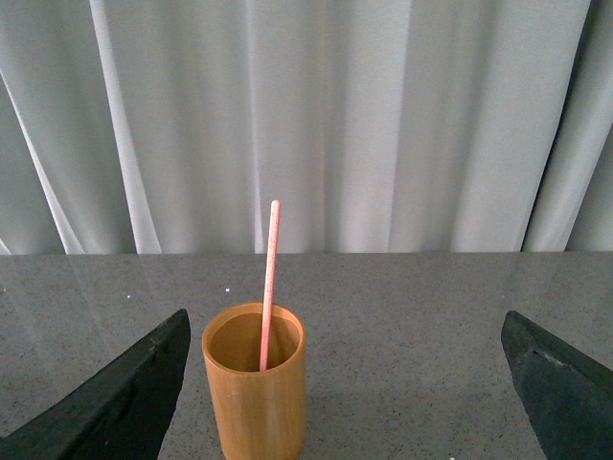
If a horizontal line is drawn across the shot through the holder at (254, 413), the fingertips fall above it.
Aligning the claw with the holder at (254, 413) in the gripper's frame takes 4.9 cm to the left and 19.4 cm down.
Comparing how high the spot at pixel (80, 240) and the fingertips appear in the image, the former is higher.
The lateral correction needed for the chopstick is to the left.
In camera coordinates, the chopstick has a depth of 32.7 cm.
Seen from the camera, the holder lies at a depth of 29.1 cm.
